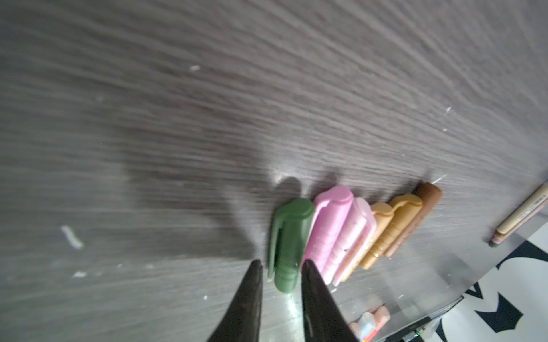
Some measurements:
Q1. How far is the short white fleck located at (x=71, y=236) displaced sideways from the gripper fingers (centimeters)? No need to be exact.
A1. 6 left

